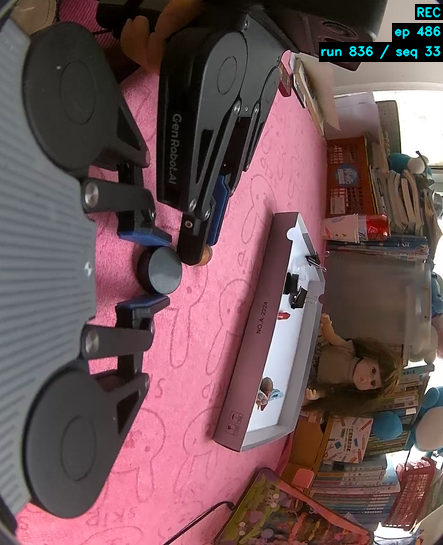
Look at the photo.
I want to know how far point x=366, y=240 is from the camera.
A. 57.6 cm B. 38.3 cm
A

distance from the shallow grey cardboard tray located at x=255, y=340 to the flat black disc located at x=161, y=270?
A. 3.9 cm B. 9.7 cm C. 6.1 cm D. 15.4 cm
D

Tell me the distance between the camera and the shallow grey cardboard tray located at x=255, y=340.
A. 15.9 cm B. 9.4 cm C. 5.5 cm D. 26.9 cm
D

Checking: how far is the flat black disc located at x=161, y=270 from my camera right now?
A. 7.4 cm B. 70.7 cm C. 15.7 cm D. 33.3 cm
C

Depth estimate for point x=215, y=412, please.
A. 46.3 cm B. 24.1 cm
B

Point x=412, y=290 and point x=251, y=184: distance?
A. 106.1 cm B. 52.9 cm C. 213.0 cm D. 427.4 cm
B

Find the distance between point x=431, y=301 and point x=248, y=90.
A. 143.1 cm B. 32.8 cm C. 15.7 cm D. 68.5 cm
D

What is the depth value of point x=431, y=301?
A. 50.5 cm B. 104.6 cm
A

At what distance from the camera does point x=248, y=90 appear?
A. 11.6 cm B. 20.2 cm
A

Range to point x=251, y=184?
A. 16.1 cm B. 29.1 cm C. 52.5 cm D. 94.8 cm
B

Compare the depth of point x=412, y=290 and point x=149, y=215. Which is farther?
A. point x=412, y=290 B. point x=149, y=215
A

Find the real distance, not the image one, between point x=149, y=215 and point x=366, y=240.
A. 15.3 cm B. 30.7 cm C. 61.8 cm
C

